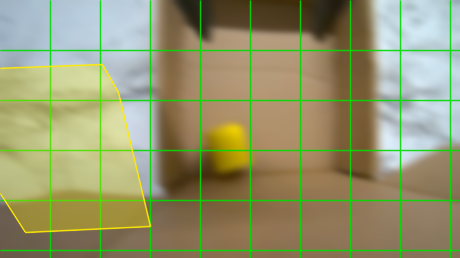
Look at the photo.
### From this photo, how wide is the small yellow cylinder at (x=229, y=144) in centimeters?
2.9

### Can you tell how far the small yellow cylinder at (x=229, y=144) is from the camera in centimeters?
16.6

